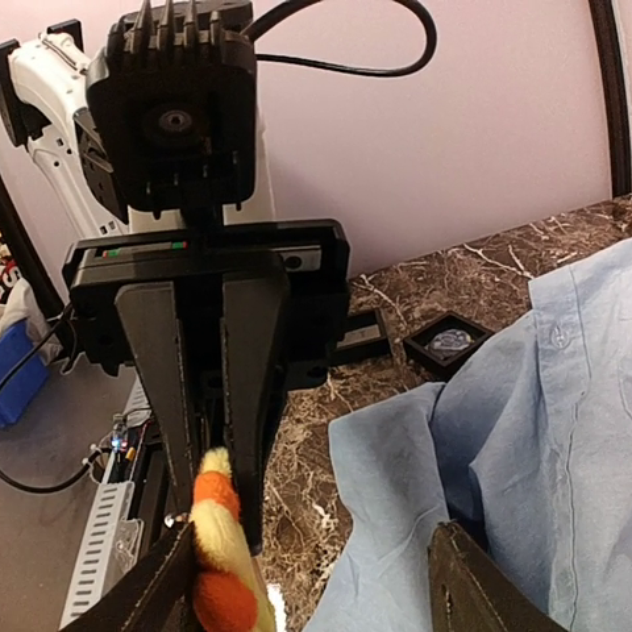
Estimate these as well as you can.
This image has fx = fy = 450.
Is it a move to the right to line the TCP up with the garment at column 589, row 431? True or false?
true
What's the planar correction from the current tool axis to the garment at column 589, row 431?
120 millimeters to the right; 32 millimeters down
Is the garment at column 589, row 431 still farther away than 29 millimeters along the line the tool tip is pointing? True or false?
true
